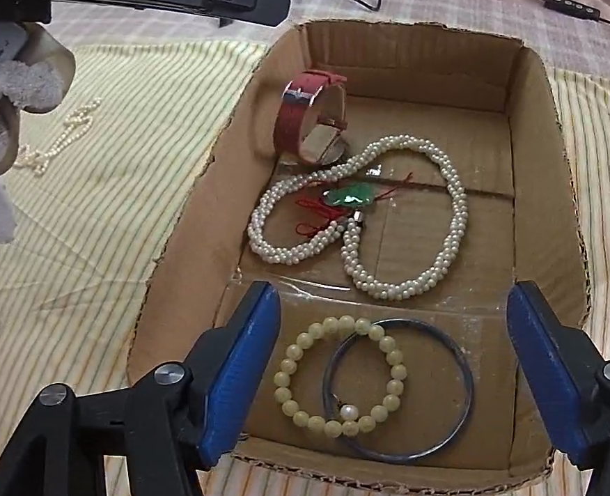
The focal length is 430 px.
Query: i need the depth for pixel x=519, y=261
[cm]
Result: 21
Query: Who's farther from the camera here, pixel x=65, y=86 or pixel x=375, y=146?
Result: pixel x=375, y=146
Query: Depth reading at pixel x=235, y=253? [cm]
Result: 24
Query: Pixel x=136, y=341 and pixel x=423, y=347: how much farther off is the second one? [cm]
Result: 4
Query: how far away is pixel x=563, y=109 from the camera in this shot
[cm]
Result: 27
Query: how far away is pixel x=563, y=109 from pixel x=136, y=341
[cm]
Result: 32
Query: Could you tell me how far apart pixel x=65, y=86 and pixel x=519, y=261 really are? [cm]
Result: 23
Query: If you stretched a string from pixel x=235, y=253 straight to pixel x=375, y=146, how long would it be? [cm]
Result: 11
